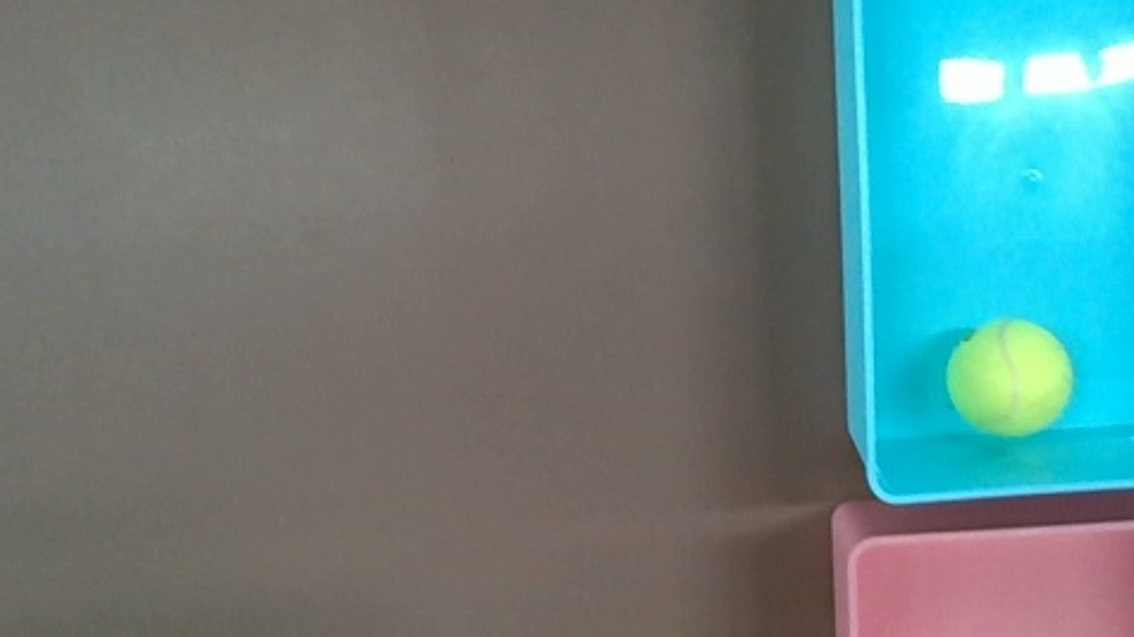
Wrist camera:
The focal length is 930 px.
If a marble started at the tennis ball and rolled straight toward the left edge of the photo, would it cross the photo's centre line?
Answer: yes
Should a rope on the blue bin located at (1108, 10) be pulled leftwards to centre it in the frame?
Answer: yes
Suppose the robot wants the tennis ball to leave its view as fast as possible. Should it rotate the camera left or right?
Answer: left
